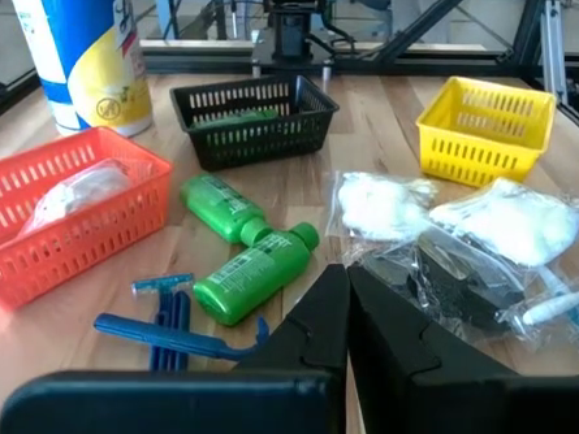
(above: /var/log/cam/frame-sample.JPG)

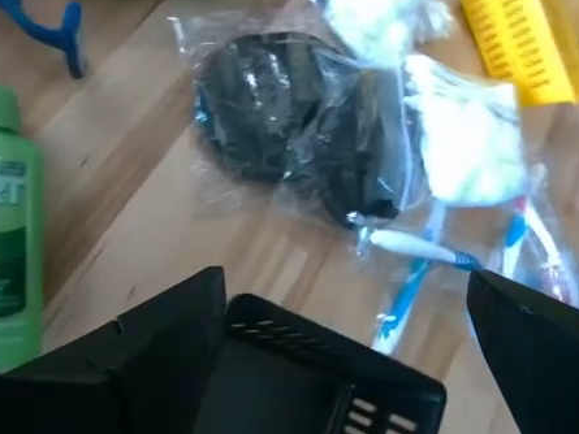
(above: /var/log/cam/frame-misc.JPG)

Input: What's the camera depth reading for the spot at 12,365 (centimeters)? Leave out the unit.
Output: 15.1
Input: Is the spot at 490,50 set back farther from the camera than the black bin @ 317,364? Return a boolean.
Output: True
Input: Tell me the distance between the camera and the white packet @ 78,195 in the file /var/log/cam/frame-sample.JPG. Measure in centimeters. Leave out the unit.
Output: 29.6
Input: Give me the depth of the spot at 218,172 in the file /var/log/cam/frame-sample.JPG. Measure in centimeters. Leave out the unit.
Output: 43.5
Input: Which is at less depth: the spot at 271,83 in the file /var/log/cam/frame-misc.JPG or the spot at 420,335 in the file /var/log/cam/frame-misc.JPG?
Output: spot at 271,83 in the file /var/log/cam/frame-misc.JPG
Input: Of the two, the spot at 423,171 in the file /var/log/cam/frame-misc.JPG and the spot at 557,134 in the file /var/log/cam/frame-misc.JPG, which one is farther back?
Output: spot at 557,134 in the file /var/log/cam/frame-misc.JPG
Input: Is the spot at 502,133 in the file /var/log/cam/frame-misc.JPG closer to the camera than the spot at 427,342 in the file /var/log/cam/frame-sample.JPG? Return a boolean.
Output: False
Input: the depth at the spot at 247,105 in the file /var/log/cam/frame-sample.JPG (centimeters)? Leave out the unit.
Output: 50.0
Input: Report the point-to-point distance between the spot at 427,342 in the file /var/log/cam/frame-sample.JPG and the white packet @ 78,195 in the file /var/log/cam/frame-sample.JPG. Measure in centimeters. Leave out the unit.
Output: 28.6
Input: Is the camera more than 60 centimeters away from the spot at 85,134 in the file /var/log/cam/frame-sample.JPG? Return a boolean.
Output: False
